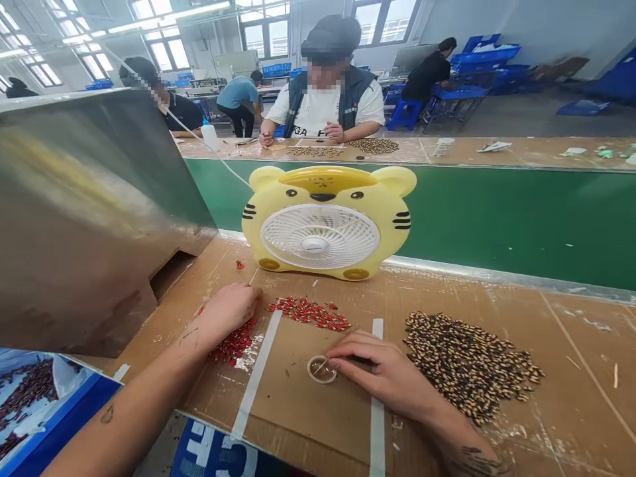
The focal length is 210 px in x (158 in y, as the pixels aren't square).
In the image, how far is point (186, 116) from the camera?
1236mm

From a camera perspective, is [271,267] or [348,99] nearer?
[271,267]

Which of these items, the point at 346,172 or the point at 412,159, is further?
the point at 412,159

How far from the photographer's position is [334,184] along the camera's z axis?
0.265 metres

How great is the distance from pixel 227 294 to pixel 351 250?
0.217 meters

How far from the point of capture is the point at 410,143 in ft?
3.653

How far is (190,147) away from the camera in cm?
105.7

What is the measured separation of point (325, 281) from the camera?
0.452m

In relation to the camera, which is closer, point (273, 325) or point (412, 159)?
point (273, 325)

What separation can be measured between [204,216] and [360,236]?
34.6cm

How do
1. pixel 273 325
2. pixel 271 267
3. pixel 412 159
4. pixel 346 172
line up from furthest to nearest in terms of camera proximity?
pixel 412 159 > pixel 271 267 > pixel 273 325 > pixel 346 172

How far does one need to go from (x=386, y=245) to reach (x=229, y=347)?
33.3 centimetres

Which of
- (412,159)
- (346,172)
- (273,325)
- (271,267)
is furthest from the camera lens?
(412,159)

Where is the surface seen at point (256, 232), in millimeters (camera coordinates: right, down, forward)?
(-103, -14, 336)

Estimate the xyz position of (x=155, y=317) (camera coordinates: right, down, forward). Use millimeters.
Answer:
(-313, 204, 336)

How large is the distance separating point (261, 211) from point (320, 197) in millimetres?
90

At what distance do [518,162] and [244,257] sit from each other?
1.124 metres

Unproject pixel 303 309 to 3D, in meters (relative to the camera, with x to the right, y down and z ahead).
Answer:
(-0.031, 0.172, 0.390)

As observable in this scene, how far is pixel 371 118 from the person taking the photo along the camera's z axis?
1.163 metres

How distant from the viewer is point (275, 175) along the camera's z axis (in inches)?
10.45

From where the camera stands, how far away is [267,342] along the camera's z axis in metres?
0.341

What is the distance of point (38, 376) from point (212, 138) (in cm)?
129.8

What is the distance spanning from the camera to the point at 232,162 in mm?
1004
